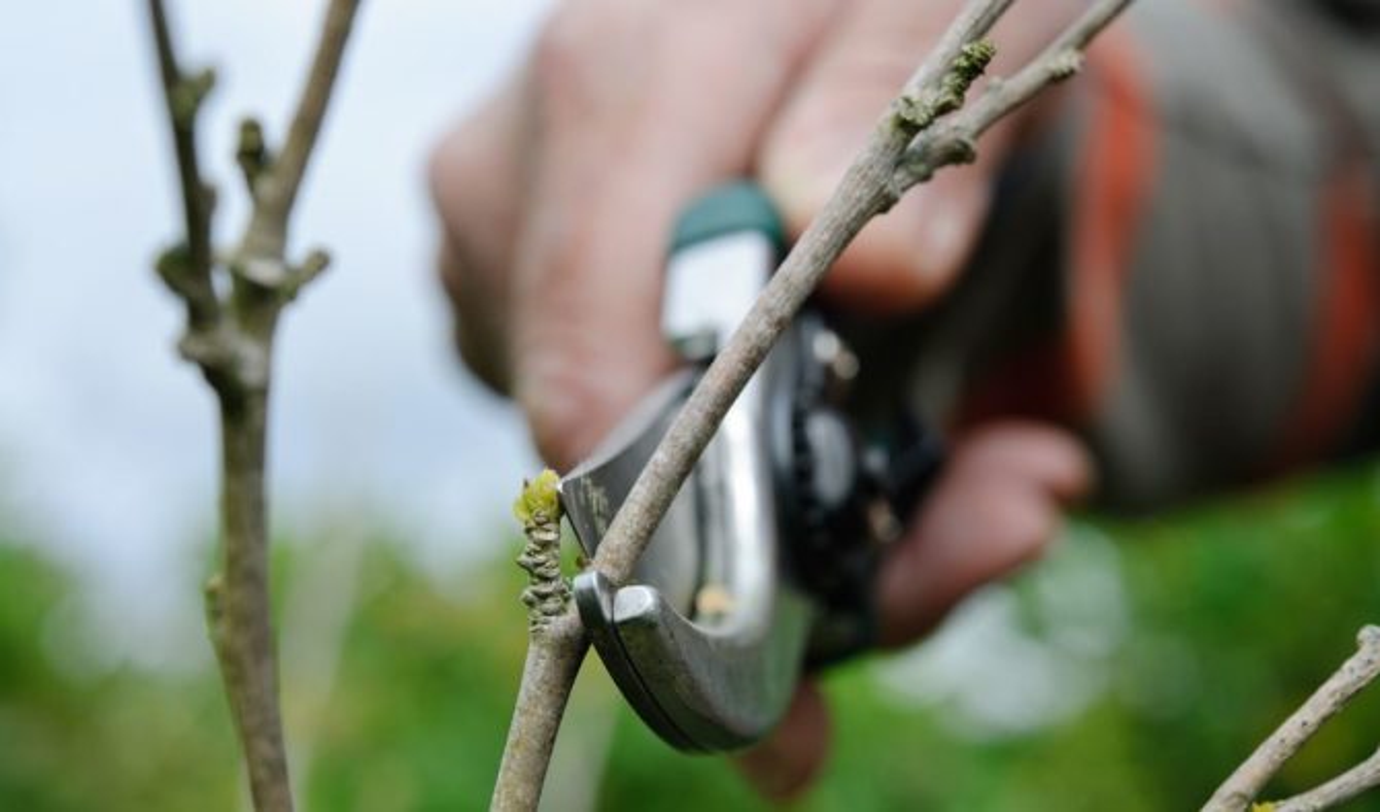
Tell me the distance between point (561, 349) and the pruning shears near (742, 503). 12.6 cm
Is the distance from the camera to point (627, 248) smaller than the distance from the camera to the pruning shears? No
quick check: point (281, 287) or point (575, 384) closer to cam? Point (281, 287)
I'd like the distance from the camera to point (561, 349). 60.0 cm
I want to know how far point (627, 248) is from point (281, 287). 18.9 cm
